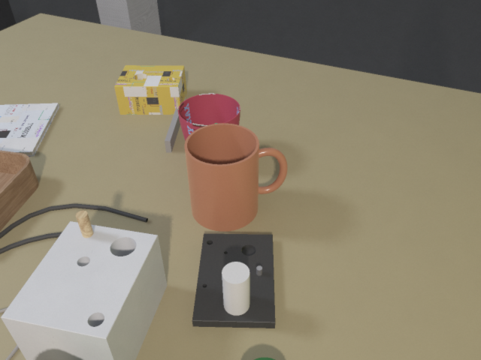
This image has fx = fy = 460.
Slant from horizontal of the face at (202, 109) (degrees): 83 degrees
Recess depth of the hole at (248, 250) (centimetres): 0.5 cm
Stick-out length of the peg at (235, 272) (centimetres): 5.1 cm
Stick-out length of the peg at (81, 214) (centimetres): 2.7 cm
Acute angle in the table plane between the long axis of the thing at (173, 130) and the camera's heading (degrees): 5 degrees
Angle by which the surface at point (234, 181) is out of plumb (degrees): 0 degrees
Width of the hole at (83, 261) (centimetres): 1.2 cm
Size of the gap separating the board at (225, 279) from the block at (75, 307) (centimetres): 3.4 cm
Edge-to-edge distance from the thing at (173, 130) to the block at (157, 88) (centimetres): 1.5 cm
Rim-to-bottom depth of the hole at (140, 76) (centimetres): 0.9 cm
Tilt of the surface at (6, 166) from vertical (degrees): 0 degrees
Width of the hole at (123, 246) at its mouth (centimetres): 2.5 cm
